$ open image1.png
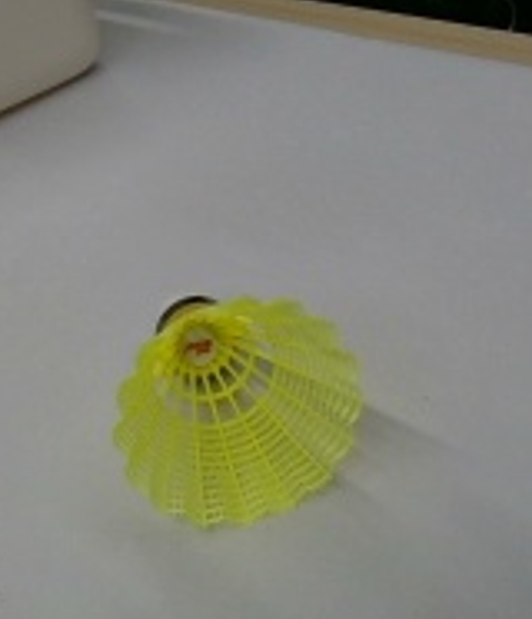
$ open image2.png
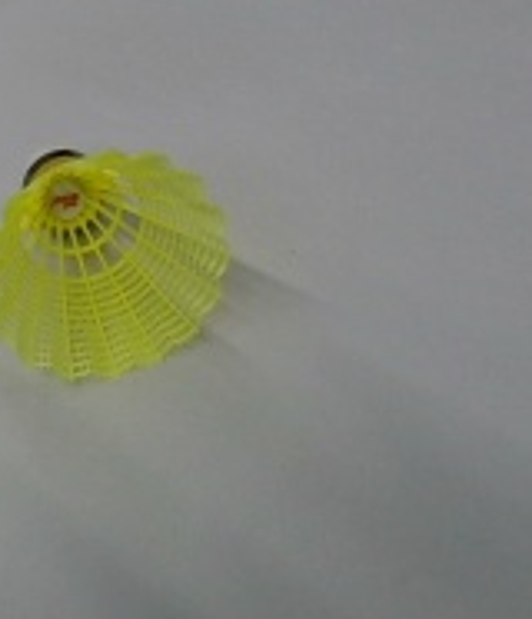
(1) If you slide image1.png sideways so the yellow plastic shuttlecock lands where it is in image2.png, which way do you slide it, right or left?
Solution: left
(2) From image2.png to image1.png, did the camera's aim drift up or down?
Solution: up
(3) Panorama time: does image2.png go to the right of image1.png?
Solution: yes
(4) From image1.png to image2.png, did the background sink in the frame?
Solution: no
